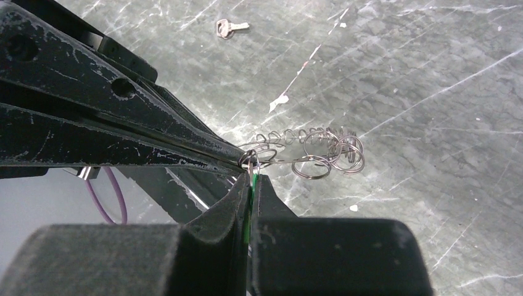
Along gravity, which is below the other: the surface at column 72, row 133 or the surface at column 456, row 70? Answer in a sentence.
The surface at column 456, row 70 is lower.
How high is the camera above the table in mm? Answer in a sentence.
The camera is at 370 millimetres.
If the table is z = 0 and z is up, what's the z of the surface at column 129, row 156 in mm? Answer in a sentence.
Its height is 272 millimetres.
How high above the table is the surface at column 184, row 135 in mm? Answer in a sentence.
Its height is 256 millimetres.
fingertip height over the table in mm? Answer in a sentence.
The drop is 227 millimetres.
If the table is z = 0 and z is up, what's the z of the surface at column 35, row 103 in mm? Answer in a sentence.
It's 303 millimetres up.
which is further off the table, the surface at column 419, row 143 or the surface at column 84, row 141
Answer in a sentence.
It's the surface at column 84, row 141.
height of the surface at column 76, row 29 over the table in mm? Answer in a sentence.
Its height is 270 millimetres.
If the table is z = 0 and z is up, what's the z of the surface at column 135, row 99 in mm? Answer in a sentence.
It's 276 millimetres up.
